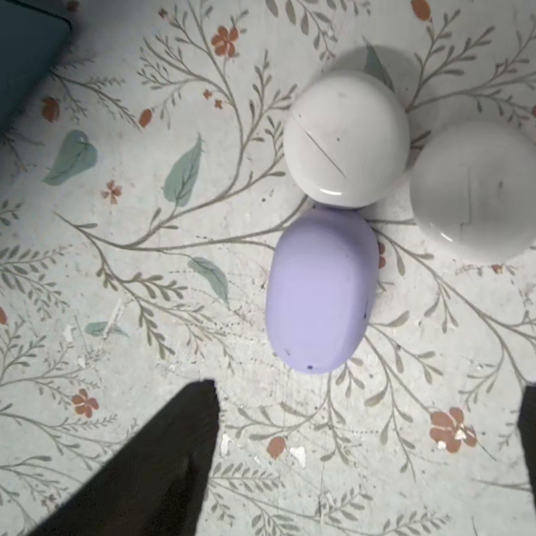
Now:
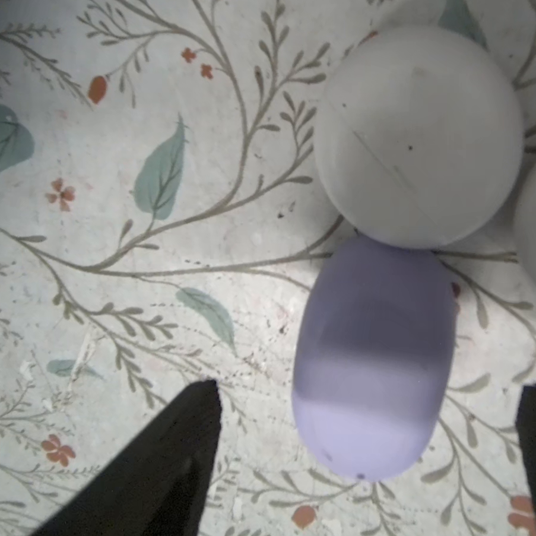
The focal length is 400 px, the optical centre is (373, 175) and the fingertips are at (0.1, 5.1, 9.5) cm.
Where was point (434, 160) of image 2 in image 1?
[353, 146]
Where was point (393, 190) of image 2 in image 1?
[330, 167]
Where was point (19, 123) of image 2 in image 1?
[89, 143]
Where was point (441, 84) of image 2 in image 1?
[354, 101]
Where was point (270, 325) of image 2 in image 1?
[254, 283]
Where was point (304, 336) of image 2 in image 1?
[273, 277]
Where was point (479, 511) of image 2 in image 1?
[408, 429]
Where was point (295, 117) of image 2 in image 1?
[274, 132]
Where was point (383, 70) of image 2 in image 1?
[322, 95]
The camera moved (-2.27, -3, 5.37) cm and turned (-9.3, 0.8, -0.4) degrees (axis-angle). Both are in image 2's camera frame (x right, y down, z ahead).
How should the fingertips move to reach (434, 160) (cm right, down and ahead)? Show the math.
Same point in image 1: (353, 146)
Lens distortion: small
Without the rotation = (353, 146) rotated by (9.3, -0.8, 0.4) degrees = (347, 79)
Parallax in x = 347 − 434 = -87 px
Pixels from centre = 347 − 373 = -26 px
Depth = (focal length × move right − pixels from centre × move ahead) ÷ parallax = (400 × (-2.27) − (-26) × 5.37) ÷ (-87) = (-908 − (-139.62)) ÷ (-87) = -768.38 ÷ (-87) = 8.8 cm
Right of the camera = (x − centre x) × depth ÷ focal length = (434 − 373) × 8.8 ÷ 400 = 1.3 cm
Down from the camera = (y − centre y) × depth ÷ focal length = (160 − 175) × 8.8 ÷ 400 = -0.3 cm
From the fingertips = (right, down, depth) − fingertips = (1.3, -0.3, 8.8) − (0.1, 5.1, 9.5) = (1.2, -5.4, -0.7) cm
Is that point where the fingertips would close? no
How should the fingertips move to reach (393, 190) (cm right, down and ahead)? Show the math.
Same point in image 1: (330, 167)
Lens distortion: small
Without the rotation = (330, 167) rotated by (9.3, -0.8, 0.4) degrees = (324, 101)
Parallax in y = 101 − 190 = -89 px
Pixels from centre = 101 − 175 = -74 px
Depth = (focal length × move down − pixels from centre × move ahead) ÷ parallax = (400 × (-3) − (-74) × 5.37) ÷ (-89) = (-1200 − (-397.38)) ÷ (-89) = -802.62 ÷ (-89) = 9.0 cm
Right of the camera = (x − centre x) × depth ÷ focal length = (393 − 373) × 9.0 ÷ 400 = 0.5 cm
Down from the camera = (y − centre y) × depth ÷ focal length = (190 − 175) × 9.0 ÷ 400 = 0.3 cm
From the fingertips = (right, down, depth) − fingertips = (0.5, 0.3, 9.0) − (0.1, 5.1, 9.5) = (0.4, -4.8, -0.5) cm
Is that point where the fingertips would close? no
